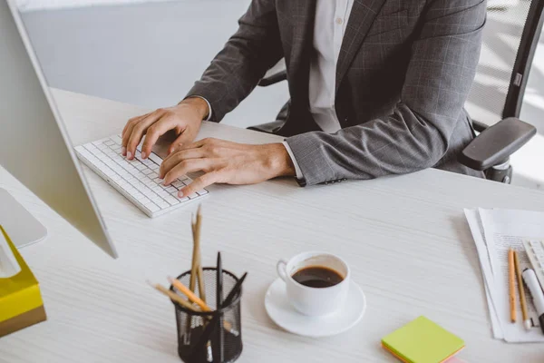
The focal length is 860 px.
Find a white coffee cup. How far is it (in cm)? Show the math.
Pixel: (315, 294)
Edge pixels: (277, 261), (344, 301)
Size in pixels = √((344 - 277)² + (301 - 261)²) = 78 px
Real size ≈ 11.7 cm
Depth = focal length · real size / size in pixels = 860 · 11.7 / 78 = 129.0 cm
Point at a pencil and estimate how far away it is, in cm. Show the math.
Pixel: (199, 255)
Edge pixels: (199, 205), (204, 301)
Size in pixels = √((204 - 199)² + (301 - 205)²) = 96 px
Real size ≈ 13.8 cm
Depth = focal length · real size / size in pixels = 860 · 13.8 / 96 = 123.6 cm
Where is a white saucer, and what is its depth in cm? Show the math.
Pixel: (314, 322)
Edge pixels: (267, 309), (364, 314)
Size in pixels = √((364 - 267)² + (314 - 309)²) = 97 px
Real size ≈ 14.8 cm
Depth = focal length · real size / size in pixels = 860 · 14.8 / 97 = 131.2 cm
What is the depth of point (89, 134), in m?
1.899
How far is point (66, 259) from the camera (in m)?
1.444
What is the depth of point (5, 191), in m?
1.635
